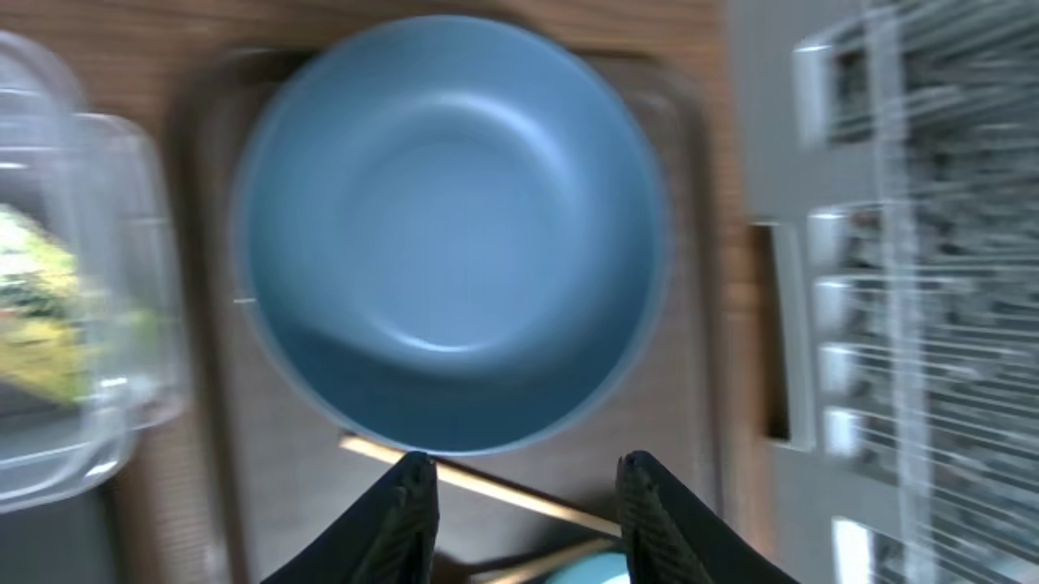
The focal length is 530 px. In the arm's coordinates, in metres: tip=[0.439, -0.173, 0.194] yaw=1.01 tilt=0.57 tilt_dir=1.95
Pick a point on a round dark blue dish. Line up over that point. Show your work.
Round dark blue dish: at (452, 213)
Where the gripper would land: (389, 356)
Gap right in the picture ≈ 0.033 m
Gap up in the picture ≈ 0.076 m
Picture right, in the arm's axes = (cos(yaw), sin(yaw)) = (cos(1.01), sin(1.01)) = (0.532, 0.847)
Picture up, in the arm's axes = (-sin(yaw), cos(yaw)) = (-0.847, 0.532)
Move = gap right * picture right + gap up * picture up = 0.033 * (0.532, 0.847) + 0.076 * (-0.847, 0.532) = (-0.047, 0.068) m
Target = tip + move = (0.439, -0.173) + (-0.047, 0.068) = (0.392, -0.105) m
Distance to move = sqrt((-0.047)^2 + 0.068^2) = 0.083 m
Lined up to begin with (within 0.02 m)? 0.083 >= 0.02, so no
